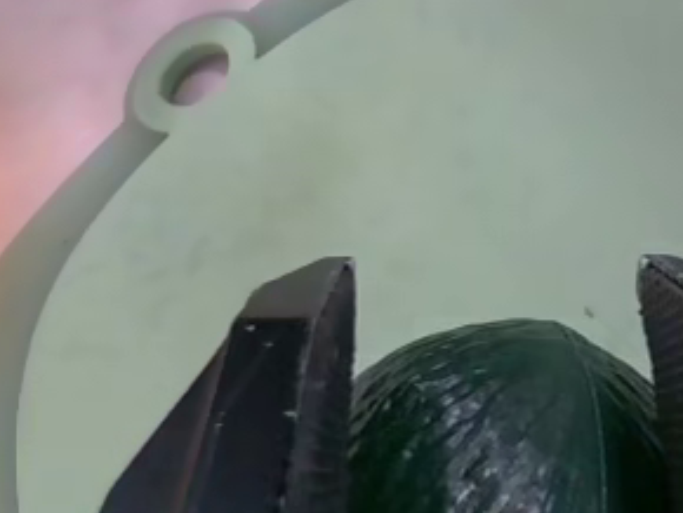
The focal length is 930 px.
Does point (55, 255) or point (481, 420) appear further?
point (55, 255)

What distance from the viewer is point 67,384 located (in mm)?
188

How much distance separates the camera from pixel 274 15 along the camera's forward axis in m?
0.220

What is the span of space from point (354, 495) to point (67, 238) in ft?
0.476

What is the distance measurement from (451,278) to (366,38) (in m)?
0.066

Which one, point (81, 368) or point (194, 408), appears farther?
point (81, 368)

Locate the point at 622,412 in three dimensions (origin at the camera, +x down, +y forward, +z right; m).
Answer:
(0.014, 0.085, 0.026)

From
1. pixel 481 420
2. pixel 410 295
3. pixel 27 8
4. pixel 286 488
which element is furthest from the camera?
pixel 27 8

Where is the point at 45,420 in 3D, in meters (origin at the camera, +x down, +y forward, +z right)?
(0.031, 0.185, -0.056)

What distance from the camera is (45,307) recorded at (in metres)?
0.202

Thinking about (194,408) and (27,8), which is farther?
(27,8)

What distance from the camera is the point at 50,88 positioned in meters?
0.249

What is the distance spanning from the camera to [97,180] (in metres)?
0.218

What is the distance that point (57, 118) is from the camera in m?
0.241

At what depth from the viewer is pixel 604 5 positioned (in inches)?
6.96

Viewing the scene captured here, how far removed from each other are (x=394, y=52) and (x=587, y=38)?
0.041 m

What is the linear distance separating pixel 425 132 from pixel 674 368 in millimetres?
106

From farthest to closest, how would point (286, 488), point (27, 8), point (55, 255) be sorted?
point (27, 8)
point (55, 255)
point (286, 488)

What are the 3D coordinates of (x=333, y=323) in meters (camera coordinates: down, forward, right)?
(0.006, 0.082, -0.001)

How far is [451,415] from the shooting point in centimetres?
8.4

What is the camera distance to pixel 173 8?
0.244 meters

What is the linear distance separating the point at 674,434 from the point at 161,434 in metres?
0.044
